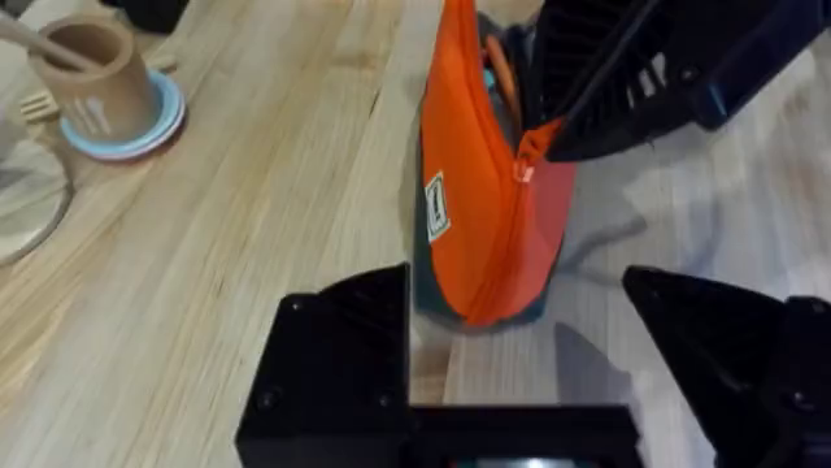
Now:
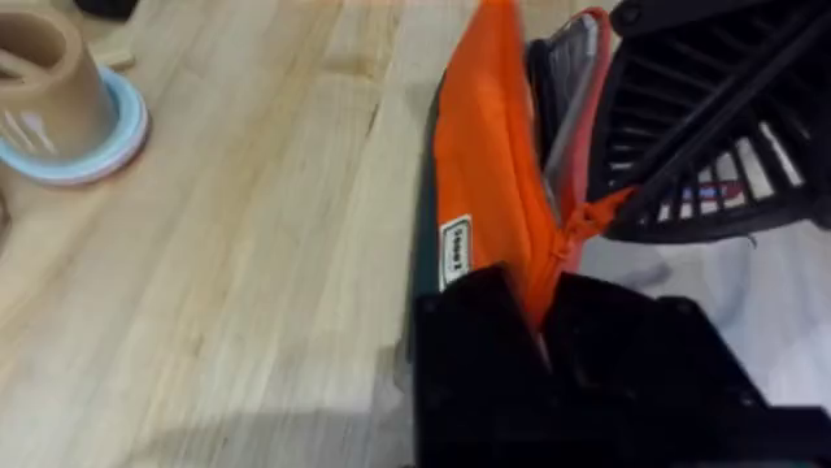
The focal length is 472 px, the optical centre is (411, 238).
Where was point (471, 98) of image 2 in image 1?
[441, 64]
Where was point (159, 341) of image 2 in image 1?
[189, 282]
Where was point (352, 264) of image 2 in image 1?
[352, 221]
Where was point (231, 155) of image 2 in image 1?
[252, 136]
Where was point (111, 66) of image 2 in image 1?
[157, 69]
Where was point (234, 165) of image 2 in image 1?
[254, 144]
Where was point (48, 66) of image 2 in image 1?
[107, 63]
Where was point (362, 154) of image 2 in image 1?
[364, 132]
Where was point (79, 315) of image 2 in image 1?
[126, 262]
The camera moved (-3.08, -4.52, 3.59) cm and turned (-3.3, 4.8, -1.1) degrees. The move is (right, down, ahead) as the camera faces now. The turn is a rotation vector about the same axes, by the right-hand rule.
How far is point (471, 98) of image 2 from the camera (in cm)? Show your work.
In image 1: (441, 64)
Lens distortion: small
Without the rotation = (441, 64) rotated by (3.3, -4.8, 1.1) degrees = (405, 33)
Shift in x = 405 - 471 = -66 px
Pixels from centre = 405 - 411 = -6 px
Depth = (focal length × move right - pixels from centre × move ahead) / shift = (472 × (-3.08) - (-6) × 3.59) / (-66) = (-1453.76 - (-21.54)) / (-66) = -1432.22 / (-66) = 21.7 cm
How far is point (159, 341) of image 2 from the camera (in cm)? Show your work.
In image 1: (189, 282)
Lens distortion: small
Without the rotation = (189, 282) rotated by (3.3, -4.8, 1.1) degrees = (139, 251)
Shift in y = 251 - 341 = -90 px
Pixels from centre = 251 - 238 = 13 px
Depth = (focal length × move down - pixels from centre × move ahead) / shift = (472 × (-4.52) - 13 × 3.59) / (-90) = (-2133.44 - 46.67) / (-90) = -2180.11 / (-90) = 24.2 cm
